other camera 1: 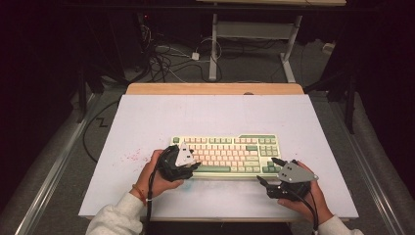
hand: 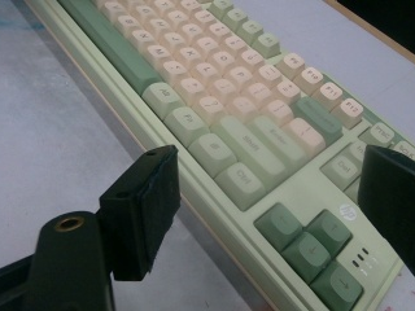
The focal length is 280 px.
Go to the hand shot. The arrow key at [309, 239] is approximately seventeen millimetres in width.
